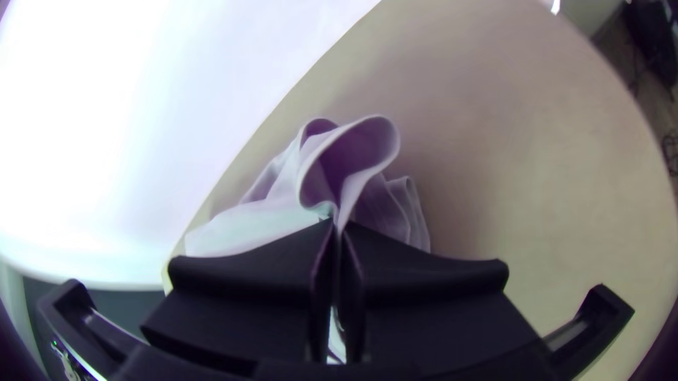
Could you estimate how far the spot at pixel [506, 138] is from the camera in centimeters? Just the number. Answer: 9.9
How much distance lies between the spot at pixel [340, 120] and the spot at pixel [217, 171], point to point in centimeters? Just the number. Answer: 22.6
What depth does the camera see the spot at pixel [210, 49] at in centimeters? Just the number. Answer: 18.4
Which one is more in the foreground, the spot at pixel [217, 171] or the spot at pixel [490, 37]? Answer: spot at pixel [490, 37]
